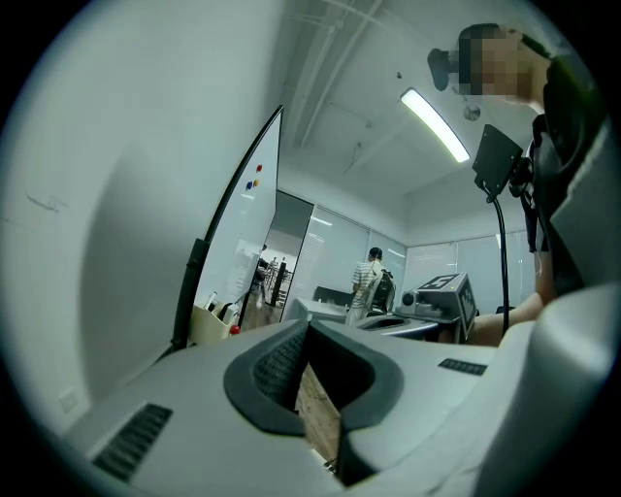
Q: does the point at (357,149) sit closer to the lens than the point at (377,171) does
Return a boolean.
A: True
Q: does the point at (282,227) sit closer to the lens than the point at (428,231) does
Return a boolean.
A: False
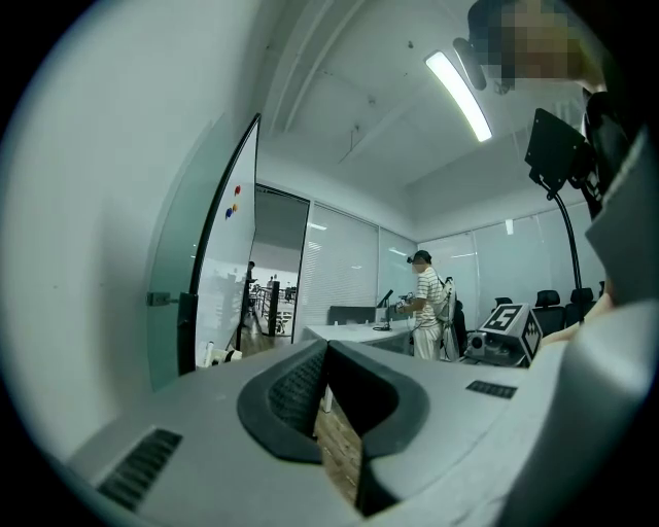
Q: does the point at (236,205) sit closer to the lens than the point at (235,132) does
Return a boolean.
A: True
Q: does the point at (213,175) sit closer to the lens than the point at (280,134) does
Return a boolean.
A: True
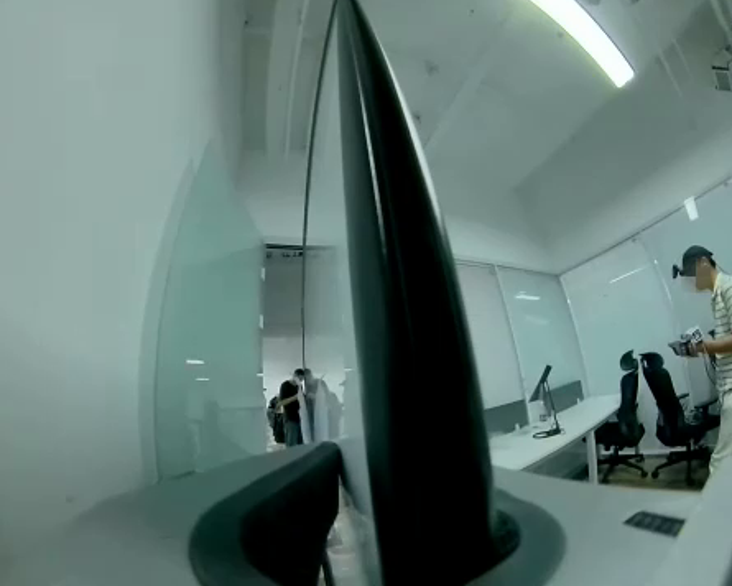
Q: does the point at (551,361) sit closer to the lens than the point at (520,395) does
Return a boolean.
A: False
Q: does the point at (441,140) sit closer to the lens than the point at (273,339) does
Return a boolean.
A: True
